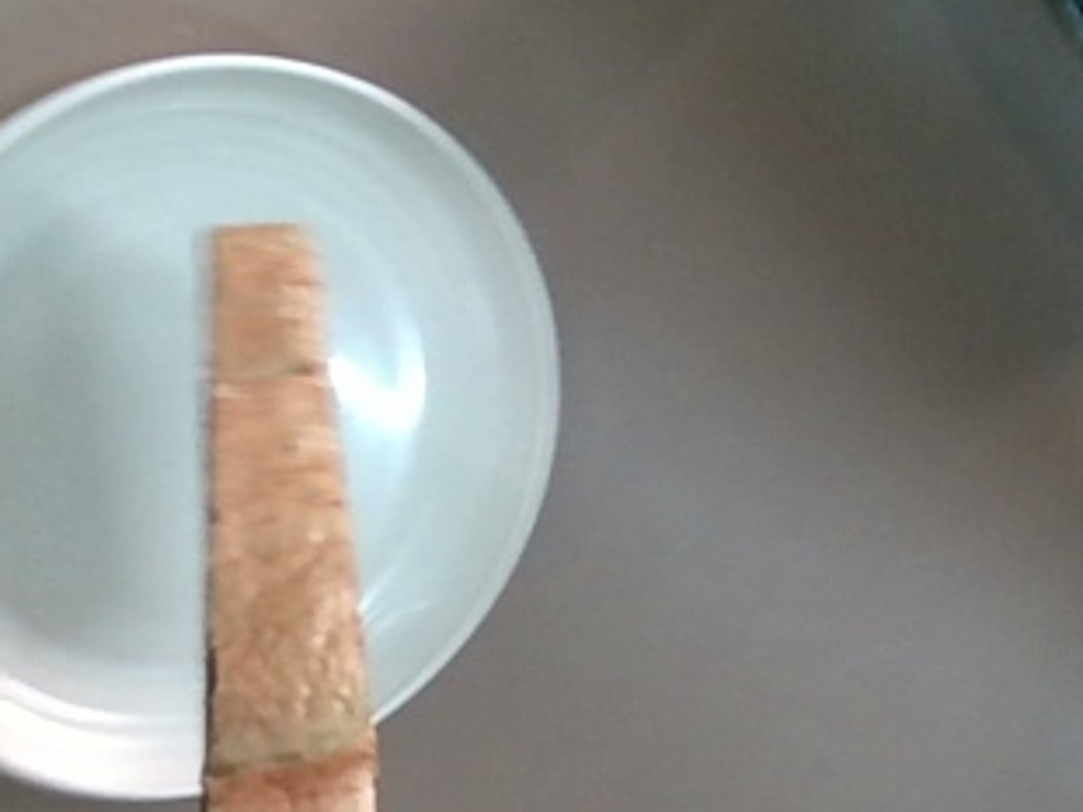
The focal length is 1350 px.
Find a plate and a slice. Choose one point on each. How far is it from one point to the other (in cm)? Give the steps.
Plate: at (43, 451), depth ≈ 35.3 cm
Slice: at (280, 764), depth ≈ 11.4 cm
Difference in the image plane ≈ 9.0 cm
Depth difference = 35.3 − 11.4 = 23.9 cm
Total distance = √(difference in the image plane² + depth difference²) = √(9.0² + 23.9²) = 25.5 cm
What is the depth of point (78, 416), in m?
0.353
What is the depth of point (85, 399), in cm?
35.2
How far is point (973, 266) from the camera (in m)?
0.509
